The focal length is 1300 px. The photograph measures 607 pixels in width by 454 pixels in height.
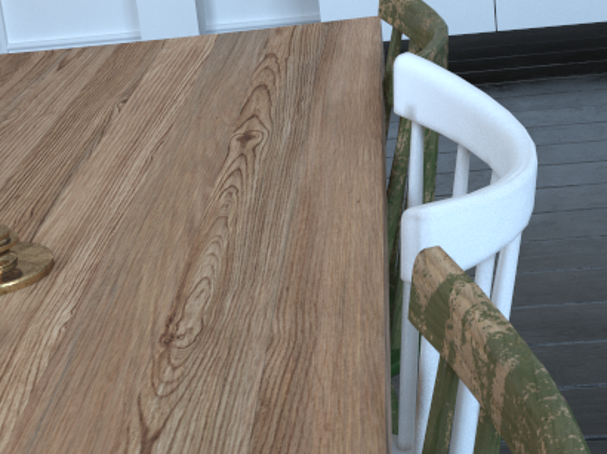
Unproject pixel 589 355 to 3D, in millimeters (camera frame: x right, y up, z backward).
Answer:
(533, -237, -2473)

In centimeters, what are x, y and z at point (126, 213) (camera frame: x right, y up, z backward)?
(-18, 1, -133)

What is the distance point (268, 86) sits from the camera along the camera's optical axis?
1747 mm

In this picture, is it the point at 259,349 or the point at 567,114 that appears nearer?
the point at 259,349

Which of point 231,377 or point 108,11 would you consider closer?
point 231,377

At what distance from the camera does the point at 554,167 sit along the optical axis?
3463mm

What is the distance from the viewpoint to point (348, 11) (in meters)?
4.48

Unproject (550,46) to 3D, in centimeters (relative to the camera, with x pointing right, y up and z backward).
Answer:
(89, 65, -468)

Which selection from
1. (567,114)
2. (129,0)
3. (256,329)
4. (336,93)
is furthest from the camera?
(129,0)

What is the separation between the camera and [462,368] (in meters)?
0.81

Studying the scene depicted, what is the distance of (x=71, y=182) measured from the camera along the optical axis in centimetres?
145

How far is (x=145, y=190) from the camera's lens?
1397 mm

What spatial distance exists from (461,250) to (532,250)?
206 centimetres

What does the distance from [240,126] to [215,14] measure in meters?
3.57

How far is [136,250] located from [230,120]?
42cm

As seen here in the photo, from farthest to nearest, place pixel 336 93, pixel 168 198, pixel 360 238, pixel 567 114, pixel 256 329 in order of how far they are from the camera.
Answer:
pixel 567 114 > pixel 336 93 > pixel 168 198 > pixel 360 238 > pixel 256 329

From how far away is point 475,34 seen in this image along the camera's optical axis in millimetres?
4980

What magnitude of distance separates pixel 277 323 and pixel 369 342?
88 millimetres

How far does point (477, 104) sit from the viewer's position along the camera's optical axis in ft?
3.97

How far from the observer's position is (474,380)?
2.59ft

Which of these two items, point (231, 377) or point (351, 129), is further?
point (351, 129)

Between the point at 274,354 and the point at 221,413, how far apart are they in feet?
0.30

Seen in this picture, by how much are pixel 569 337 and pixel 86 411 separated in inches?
68.5
